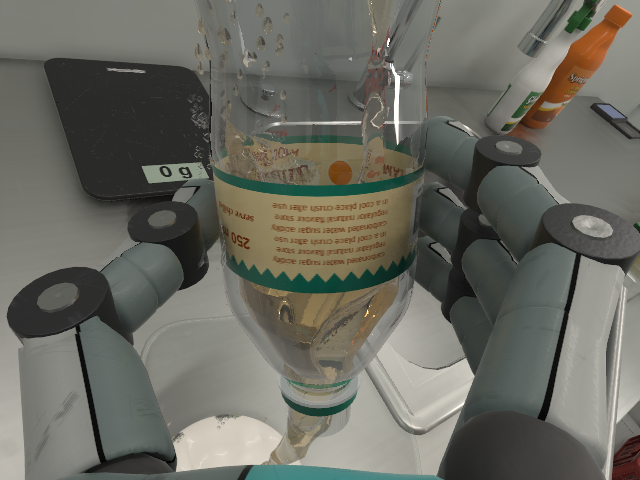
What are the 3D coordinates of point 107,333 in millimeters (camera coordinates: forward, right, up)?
(76, -38, -17)

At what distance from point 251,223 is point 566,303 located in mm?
65

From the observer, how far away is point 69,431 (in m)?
0.060

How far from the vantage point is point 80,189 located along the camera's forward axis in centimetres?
38.9

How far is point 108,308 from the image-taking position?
3.26 inches

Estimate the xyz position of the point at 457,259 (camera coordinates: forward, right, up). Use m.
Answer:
(0.107, 0.035, -0.005)

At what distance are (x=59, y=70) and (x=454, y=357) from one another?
2.093ft

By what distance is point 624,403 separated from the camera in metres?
0.470

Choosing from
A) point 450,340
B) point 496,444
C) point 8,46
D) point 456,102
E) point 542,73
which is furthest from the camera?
point 456,102

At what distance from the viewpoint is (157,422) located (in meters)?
0.067

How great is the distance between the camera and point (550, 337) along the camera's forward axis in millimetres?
51

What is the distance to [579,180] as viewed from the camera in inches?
33.03

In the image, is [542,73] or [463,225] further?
[542,73]

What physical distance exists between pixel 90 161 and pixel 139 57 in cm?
21.6

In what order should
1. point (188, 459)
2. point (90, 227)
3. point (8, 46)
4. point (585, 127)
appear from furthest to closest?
point (585, 127)
point (8, 46)
point (90, 227)
point (188, 459)

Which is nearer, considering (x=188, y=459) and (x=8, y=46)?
(x=188, y=459)

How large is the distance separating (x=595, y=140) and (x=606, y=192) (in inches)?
10.42

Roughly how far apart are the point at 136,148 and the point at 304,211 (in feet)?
1.270

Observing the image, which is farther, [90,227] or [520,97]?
[520,97]

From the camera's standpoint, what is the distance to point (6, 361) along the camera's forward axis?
0.279 m

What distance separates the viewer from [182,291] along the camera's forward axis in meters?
0.359

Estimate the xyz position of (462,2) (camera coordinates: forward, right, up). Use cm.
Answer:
(73.6, 24.8, 41.3)

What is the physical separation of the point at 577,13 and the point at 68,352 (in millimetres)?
856
